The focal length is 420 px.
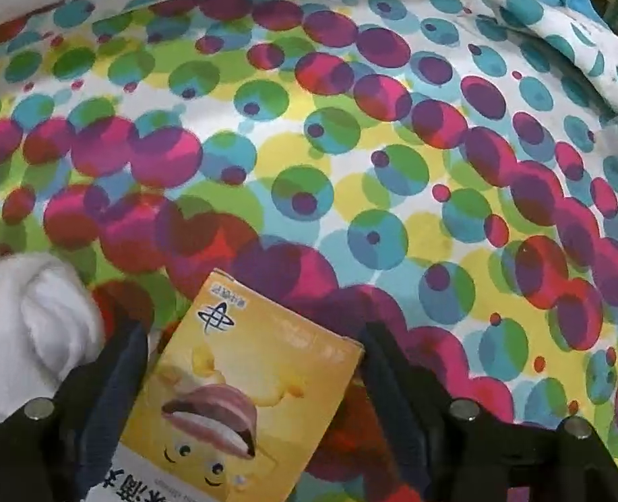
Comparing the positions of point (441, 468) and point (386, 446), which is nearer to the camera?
point (441, 468)

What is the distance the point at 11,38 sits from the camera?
0.169 metres

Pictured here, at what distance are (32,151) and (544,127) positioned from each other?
25.7cm

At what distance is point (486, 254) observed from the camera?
0.530ft

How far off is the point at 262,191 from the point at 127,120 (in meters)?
0.070

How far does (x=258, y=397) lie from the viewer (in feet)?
0.351

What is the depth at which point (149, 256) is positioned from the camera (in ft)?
0.477

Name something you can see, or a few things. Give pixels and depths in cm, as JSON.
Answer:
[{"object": "yellow box", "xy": [238, 418], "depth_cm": 10.4}]

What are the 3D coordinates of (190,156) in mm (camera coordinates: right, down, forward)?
(-48, -38, 160)

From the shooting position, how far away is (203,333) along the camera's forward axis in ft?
0.368

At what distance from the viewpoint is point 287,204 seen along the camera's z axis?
159 millimetres

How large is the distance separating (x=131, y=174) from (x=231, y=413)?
10.4 centimetres

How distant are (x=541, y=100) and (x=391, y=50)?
0.302 ft

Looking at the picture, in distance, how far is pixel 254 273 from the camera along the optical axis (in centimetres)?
14.8

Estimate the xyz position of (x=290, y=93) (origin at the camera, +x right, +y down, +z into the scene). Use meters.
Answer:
(-0.007, -0.070, 0.177)

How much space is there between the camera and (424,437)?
76 mm

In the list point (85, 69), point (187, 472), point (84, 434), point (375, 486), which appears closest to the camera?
point (84, 434)

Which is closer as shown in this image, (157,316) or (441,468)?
(441,468)
